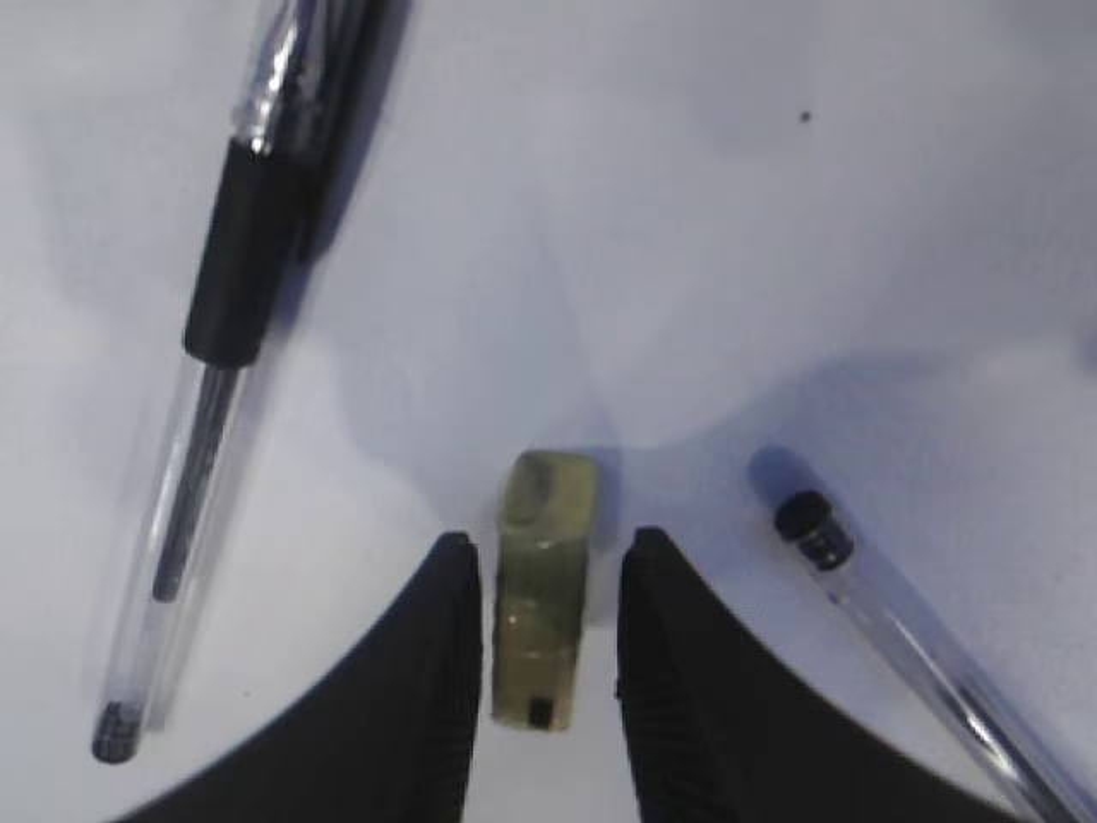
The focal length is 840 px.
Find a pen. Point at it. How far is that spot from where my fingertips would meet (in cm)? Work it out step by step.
Where the fingertips would meet: pixel (543, 556), depth ≈ 12.1 cm
Pen: pixel (866, 587), depth ≈ 12.6 cm
Ahead = object depth - fingertip depth = 12.6 - 12.1 = 0.5 cm
Right of the fingertips ≈ 4.8 cm
Down from the fingertips ≈ 0.5 cm
Total distance = sqrt(ahead^2 + right^2 + down^2) = sqrt(0.5^2 + 4.8^2 + 0.5^2) = 4.9 cm
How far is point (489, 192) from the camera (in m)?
0.111
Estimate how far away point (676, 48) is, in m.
0.102
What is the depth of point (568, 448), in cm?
12.4
